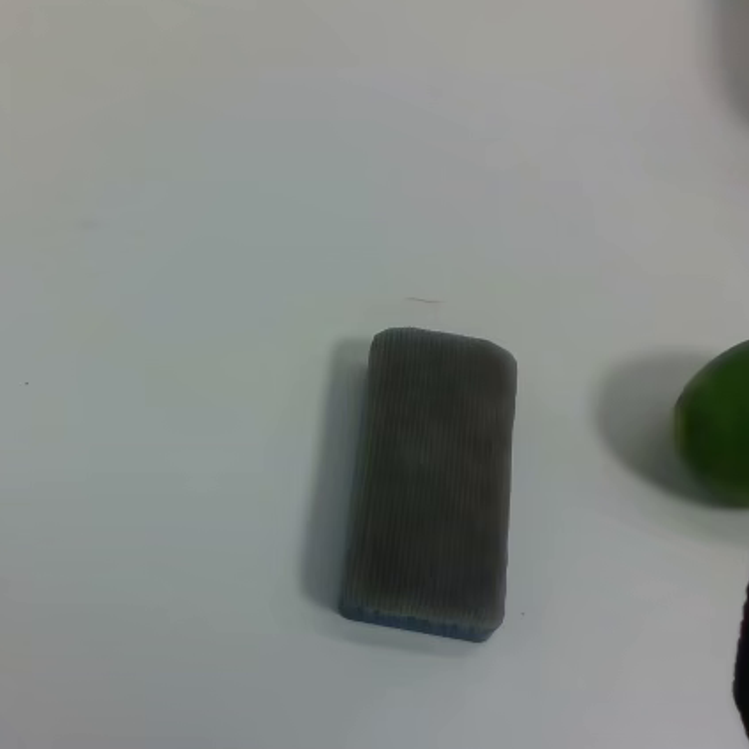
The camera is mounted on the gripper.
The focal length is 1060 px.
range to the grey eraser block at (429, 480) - 33.4 cm.
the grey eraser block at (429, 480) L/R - Right.
